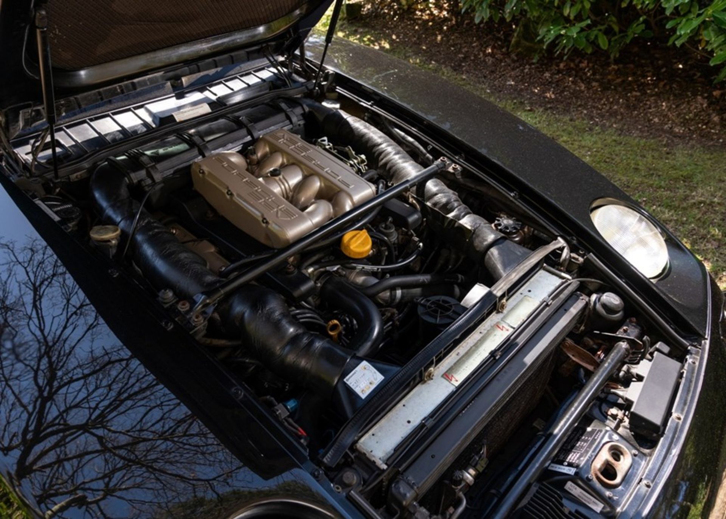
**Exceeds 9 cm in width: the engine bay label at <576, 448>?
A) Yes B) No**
B

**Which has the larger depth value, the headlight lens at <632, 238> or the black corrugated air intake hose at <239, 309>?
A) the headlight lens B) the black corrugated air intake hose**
A

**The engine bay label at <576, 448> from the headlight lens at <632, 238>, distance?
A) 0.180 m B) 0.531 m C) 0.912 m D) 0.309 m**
B

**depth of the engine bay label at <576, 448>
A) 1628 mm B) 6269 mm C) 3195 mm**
A

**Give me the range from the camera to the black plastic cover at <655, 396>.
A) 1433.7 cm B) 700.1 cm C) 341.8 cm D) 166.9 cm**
D

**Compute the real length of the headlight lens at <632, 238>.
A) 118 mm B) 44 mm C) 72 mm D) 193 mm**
D

